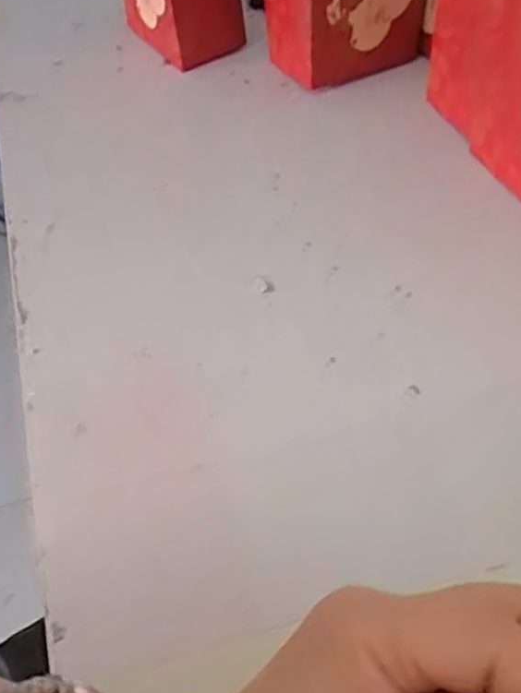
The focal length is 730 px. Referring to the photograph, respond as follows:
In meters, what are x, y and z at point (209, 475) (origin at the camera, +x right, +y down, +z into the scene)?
(-0.025, 0.063, 0.360)

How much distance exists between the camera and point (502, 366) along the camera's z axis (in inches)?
15.20

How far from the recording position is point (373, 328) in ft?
1.340

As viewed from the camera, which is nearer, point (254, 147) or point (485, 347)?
point (485, 347)

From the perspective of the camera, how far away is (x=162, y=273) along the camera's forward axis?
45.0cm

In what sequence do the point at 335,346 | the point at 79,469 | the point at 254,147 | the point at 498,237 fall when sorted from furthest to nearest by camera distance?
the point at 254,147 → the point at 498,237 → the point at 335,346 → the point at 79,469

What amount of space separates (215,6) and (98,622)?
0.444 meters

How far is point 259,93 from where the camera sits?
552 mm

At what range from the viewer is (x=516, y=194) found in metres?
0.462

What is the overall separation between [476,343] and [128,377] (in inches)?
7.41

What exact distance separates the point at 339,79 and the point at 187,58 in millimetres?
124

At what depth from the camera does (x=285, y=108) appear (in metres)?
0.534

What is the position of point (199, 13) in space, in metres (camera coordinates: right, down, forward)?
(-0.046, -0.255, 0.544)

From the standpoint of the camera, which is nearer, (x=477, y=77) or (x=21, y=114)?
(x=477, y=77)

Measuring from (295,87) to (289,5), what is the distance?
58 millimetres

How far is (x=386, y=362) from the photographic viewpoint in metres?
0.393

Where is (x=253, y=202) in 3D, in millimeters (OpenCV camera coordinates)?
(-5, -94, 469)

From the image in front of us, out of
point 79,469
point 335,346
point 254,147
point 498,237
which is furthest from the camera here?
point 254,147

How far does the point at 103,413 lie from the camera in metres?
0.382

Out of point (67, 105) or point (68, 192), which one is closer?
point (68, 192)

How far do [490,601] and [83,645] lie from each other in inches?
7.25

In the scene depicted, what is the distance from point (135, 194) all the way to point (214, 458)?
21.4cm

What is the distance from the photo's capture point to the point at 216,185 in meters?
0.488
